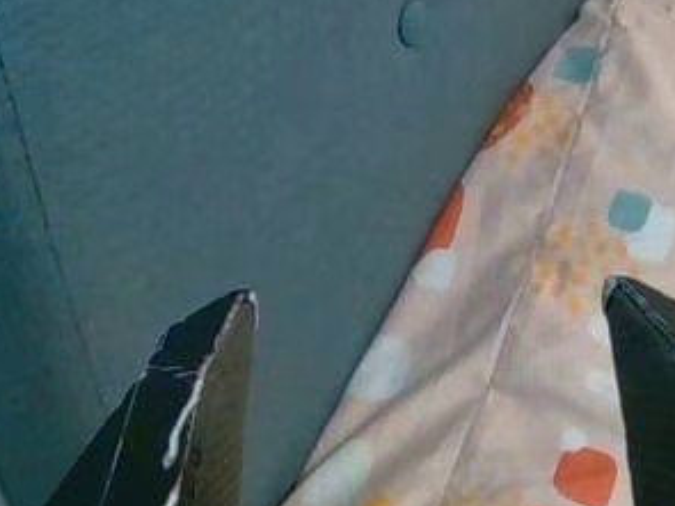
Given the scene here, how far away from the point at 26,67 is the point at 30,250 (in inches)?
2.39

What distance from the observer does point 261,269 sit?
370 mm

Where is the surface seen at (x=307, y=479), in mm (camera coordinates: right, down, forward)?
(-13, 101, 429)

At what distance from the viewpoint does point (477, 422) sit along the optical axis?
1.299 ft

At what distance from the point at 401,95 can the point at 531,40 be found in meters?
0.17

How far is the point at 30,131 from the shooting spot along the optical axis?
0.828 ft

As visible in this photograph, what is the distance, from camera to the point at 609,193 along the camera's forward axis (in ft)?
1.53

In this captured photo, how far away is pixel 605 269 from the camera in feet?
1.44

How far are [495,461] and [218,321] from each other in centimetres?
29.7

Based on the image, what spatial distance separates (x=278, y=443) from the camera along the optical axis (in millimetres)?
428

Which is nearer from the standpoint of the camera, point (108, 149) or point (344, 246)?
point (108, 149)

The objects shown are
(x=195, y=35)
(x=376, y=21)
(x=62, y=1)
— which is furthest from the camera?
(x=376, y=21)

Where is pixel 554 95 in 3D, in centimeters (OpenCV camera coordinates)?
(12.6, -9.2, 53.4)

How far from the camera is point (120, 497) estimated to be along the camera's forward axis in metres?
0.08

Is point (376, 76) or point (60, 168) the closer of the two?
point (60, 168)

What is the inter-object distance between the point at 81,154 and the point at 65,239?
2.7 cm

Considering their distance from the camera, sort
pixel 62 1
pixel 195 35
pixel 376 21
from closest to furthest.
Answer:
pixel 62 1
pixel 195 35
pixel 376 21

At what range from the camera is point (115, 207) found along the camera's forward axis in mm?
290

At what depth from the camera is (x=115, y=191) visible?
0.29 m

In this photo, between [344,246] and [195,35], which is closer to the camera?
[195,35]

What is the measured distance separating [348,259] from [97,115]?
18.4 cm

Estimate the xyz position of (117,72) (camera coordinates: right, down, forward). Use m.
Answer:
(-0.063, -0.052, 0.268)

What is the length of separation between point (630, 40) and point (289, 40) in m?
0.29
